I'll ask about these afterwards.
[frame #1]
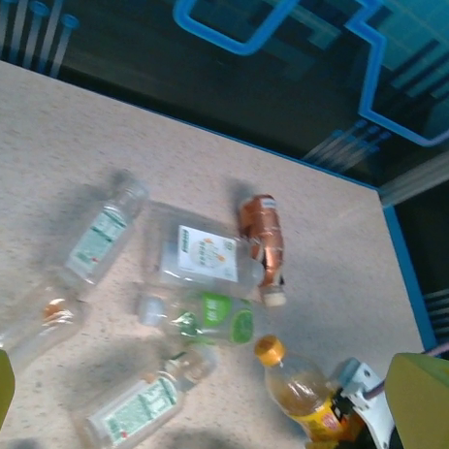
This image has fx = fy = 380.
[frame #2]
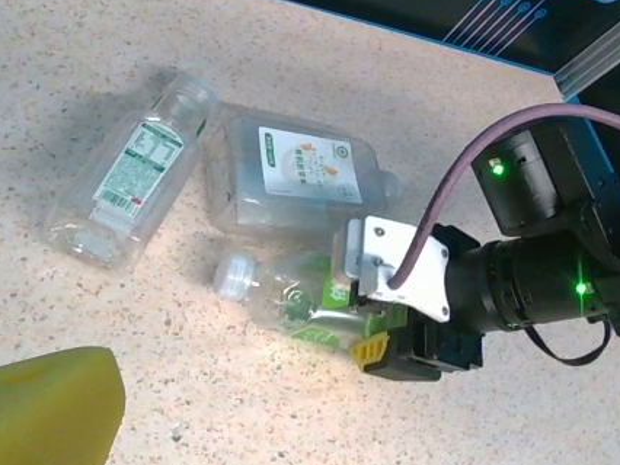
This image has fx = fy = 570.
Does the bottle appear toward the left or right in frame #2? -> left
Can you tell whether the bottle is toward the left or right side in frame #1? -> left
